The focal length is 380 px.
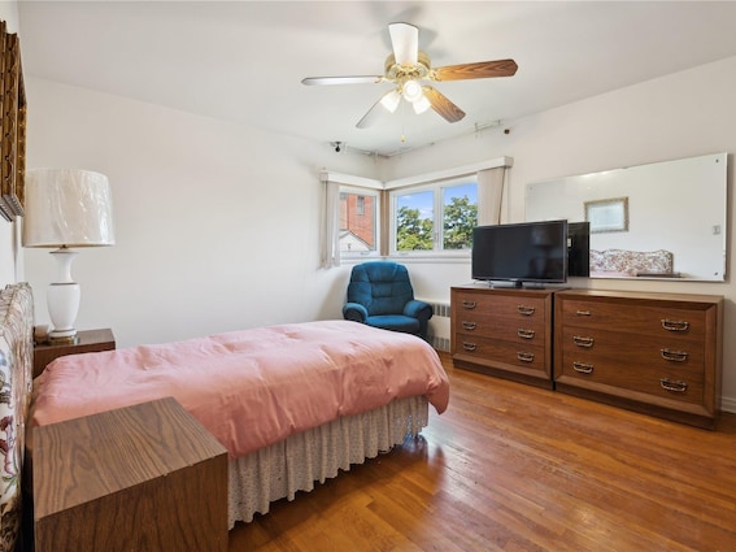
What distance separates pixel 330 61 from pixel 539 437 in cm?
281

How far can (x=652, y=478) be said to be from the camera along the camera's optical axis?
188cm

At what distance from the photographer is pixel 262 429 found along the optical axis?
152cm

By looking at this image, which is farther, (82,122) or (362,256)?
(362,256)

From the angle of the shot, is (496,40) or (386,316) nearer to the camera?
(496,40)

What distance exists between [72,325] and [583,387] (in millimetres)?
3521

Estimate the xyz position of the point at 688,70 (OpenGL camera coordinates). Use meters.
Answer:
(2.36, 1.51, -2.75)

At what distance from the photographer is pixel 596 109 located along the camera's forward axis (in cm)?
321

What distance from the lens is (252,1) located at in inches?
78.1

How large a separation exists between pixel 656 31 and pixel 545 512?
9.10 feet

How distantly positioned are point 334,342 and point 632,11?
8.06 ft

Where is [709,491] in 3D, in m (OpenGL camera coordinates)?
(1.61, -1.02, -1.76)

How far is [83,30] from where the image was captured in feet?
7.29

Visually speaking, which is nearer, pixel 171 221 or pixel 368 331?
pixel 368 331

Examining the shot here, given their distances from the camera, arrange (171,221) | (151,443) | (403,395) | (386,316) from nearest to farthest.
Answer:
1. (151,443)
2. (403,395)
3. (171,221)
4. (386,316)

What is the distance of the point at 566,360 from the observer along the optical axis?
9.80 feet

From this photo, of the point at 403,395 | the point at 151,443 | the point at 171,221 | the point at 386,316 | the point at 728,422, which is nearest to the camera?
the point at 151,443

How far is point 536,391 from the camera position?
309 centimetres

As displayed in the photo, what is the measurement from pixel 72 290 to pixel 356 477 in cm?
193

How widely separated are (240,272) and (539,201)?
2992 mm

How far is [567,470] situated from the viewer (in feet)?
6.42

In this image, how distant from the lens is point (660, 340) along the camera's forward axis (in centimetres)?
253

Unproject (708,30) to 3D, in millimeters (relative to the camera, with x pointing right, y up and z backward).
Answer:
(2062, 1486, -2268)
